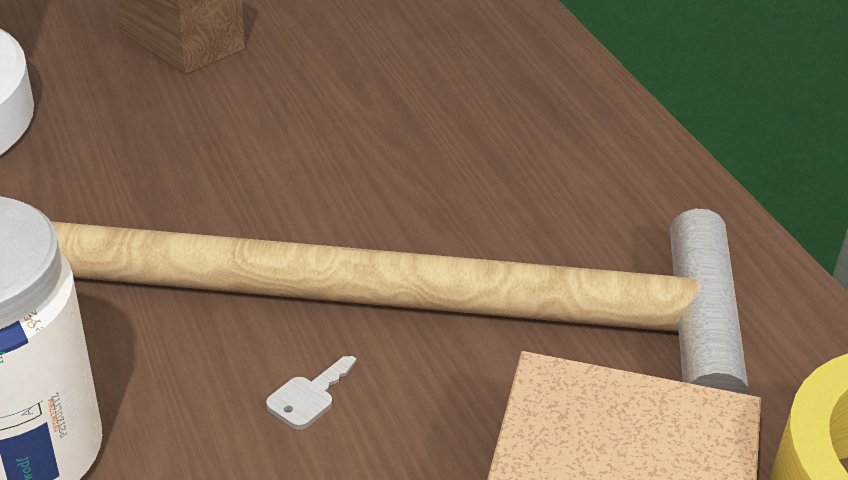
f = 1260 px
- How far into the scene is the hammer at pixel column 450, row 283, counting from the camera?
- 22.1 inches
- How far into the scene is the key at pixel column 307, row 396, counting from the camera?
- 20.9 inches
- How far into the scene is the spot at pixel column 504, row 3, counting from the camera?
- 31.6 inches
